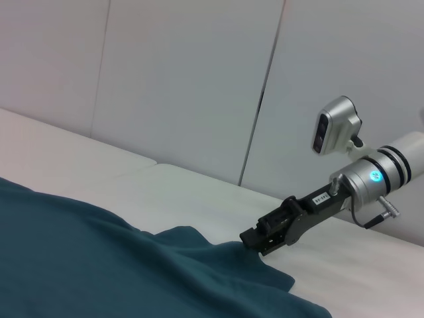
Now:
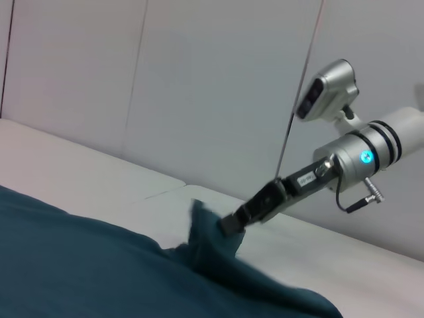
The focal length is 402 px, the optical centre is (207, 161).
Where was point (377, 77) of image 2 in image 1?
[344, 53]
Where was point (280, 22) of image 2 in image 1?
out of view
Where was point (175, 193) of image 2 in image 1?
[145, 172]
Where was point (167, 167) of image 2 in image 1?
[138, 146]
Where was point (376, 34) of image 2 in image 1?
[343, 11]
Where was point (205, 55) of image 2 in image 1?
[174, 32]
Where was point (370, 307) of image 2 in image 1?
[332, 275]
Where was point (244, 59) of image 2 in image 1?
[213, 36]
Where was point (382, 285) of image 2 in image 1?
[345, 256]
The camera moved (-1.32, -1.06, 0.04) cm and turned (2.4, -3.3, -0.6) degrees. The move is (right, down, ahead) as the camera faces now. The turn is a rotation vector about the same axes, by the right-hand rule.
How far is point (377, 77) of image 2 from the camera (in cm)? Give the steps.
Match in image 1: (344, 53)
Lens distortion: small
With the camera's turn undone = (344, 53) rotated by (-2.4, 3.3, 0.6) degrees = (370, 70)
Parallax in x = 370 - 377 = -7 px, too small to triangulate
Estimated depth ~ 74.8 cm
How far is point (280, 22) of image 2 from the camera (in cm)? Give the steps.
Match in image 1: out of view, so can't triangulate
Estimated depth ~ 80.2 cm
